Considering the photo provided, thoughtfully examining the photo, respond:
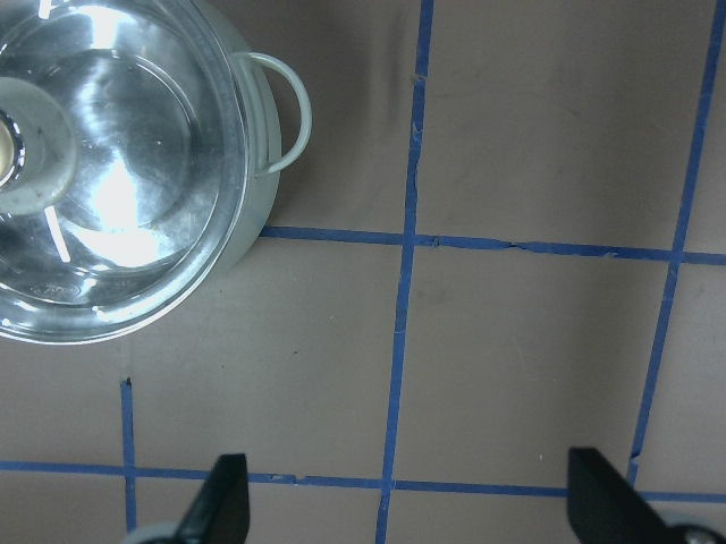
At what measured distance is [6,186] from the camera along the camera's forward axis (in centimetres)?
25.3

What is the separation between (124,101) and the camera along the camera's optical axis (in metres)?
0.379

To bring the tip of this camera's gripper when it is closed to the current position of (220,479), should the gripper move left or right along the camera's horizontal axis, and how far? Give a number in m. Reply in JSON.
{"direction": "left", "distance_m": 0.047}

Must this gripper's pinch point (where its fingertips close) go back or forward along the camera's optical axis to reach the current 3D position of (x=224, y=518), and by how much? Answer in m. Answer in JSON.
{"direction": "back", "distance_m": 0.039}

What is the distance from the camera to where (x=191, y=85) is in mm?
379

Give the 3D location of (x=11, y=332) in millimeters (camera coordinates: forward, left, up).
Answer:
(320, 216, -37)

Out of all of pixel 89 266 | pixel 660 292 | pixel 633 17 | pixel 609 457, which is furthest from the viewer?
pixel 609 457

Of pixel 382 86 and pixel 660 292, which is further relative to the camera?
pixel 660 292

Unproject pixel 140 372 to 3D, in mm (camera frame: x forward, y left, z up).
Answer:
(478, 204, -91)

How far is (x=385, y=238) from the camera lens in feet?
1.491

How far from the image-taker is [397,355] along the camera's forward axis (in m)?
0.476

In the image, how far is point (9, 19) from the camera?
344 millimetres

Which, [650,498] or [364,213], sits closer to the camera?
[364,213]

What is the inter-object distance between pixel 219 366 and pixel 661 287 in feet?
1.315

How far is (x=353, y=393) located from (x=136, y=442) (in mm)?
208

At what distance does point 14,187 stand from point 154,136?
14.3 centimetres

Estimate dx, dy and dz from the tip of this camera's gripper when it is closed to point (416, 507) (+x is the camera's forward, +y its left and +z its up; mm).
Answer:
(349, -38, -169)

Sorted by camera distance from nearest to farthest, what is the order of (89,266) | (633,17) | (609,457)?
(89,266), (633,17), (609,457)

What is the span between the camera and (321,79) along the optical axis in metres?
0.426

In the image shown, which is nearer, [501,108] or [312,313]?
[501,108]

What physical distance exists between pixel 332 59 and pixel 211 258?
20.5 centimetres

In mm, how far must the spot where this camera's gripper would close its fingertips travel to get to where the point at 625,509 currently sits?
65

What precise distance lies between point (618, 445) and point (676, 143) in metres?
0.279

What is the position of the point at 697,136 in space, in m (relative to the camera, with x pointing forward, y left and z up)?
(0.438, -0.277, 0.113)

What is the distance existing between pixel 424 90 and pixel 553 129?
11.1 cm

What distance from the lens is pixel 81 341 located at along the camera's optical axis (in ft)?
1.034

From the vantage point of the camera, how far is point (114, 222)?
15.30 inches
